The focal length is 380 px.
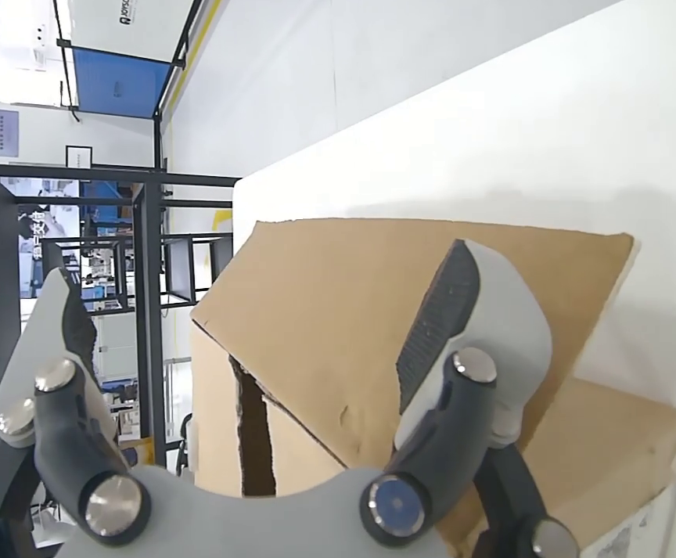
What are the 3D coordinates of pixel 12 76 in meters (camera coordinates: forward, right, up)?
(3.437, -3.676, 2.237)

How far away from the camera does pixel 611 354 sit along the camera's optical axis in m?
0.22

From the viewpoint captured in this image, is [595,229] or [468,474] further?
[595,229]

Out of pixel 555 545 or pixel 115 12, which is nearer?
pixel 555 545

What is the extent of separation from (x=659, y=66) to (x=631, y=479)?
0.18m

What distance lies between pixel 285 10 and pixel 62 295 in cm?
209.4

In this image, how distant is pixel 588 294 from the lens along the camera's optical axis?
0.11 meters

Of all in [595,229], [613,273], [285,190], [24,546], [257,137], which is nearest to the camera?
[24,546]

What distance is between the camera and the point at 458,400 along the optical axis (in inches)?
2.97

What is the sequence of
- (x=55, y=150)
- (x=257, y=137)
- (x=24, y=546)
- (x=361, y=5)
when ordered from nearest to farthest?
(x=24, y=546) < (x=361, y=5) < (x=257, y=137) < (x=55, y=150)

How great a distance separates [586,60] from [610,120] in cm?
3.5

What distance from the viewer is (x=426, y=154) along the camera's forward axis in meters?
0.30

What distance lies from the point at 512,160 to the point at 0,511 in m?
0.27

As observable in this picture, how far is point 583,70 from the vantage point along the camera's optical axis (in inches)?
7.97

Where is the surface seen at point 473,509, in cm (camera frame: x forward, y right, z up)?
(9.5, 3.0, -5.2)

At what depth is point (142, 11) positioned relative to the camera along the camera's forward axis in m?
2.40

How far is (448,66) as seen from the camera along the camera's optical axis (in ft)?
3.35

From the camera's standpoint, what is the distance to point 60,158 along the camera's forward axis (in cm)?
319.8

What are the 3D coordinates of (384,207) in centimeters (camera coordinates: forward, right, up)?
(34.5, 4.0, 5.9)

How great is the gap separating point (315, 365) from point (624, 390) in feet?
0.53

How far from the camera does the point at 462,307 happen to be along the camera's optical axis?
3.49 inches

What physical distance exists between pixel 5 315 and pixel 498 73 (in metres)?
1.00

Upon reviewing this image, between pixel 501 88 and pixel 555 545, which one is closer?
pixel 555 545
